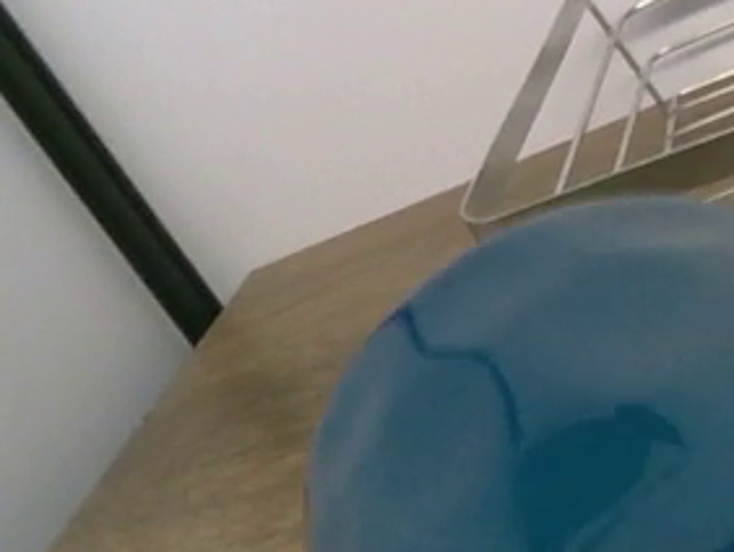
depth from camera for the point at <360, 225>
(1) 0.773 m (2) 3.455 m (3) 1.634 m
1
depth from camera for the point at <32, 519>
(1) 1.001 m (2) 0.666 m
2
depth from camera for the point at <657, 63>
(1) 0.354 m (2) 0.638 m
2
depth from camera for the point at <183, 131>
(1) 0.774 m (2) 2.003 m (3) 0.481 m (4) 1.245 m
1
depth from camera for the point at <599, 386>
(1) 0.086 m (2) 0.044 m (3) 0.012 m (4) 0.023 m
1
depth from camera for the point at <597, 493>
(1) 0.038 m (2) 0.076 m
2
